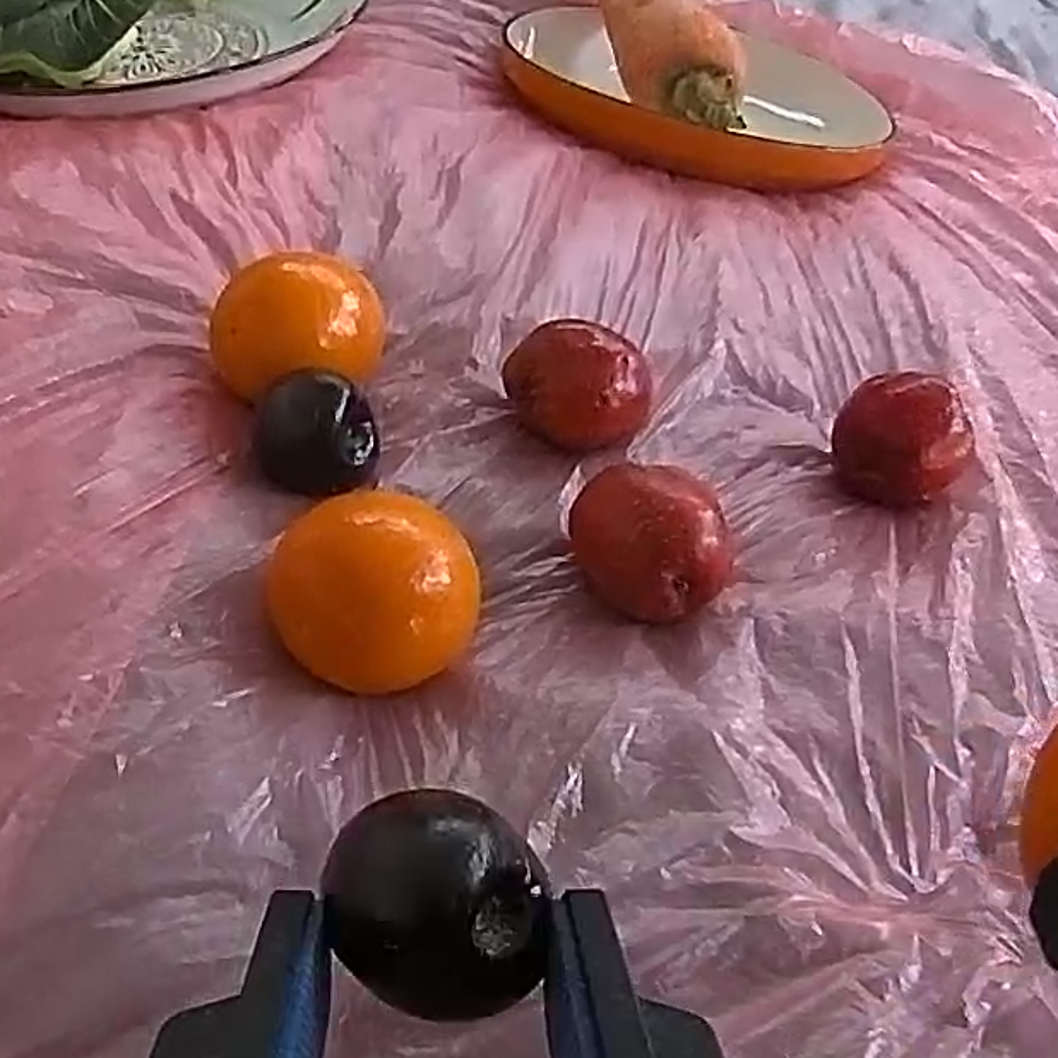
Q: camera frame: the location of the orange dish at (697, 141) relative to the dark plum at (440, 903), as left/right, up/down, forward/back distances? I need it in cm. Count right and down and forward as positive.
A: [9.6, -20.9, 22.5]
Q: To place the dark plum at the carrot, which direction across the image would it travel, left or right?
A: right
Q: Suppose the carrot doesn't move. Would the dark plum have to travel farther from the camera or closer to the camera to reach it?
A: farther
Q: Which direction in the image, down or up, should the carrot be moved toward the dark plum?
A: down
Q: Would the gripper, opening to 1 centimetre, be wide enough for the dark plum?
A: nope
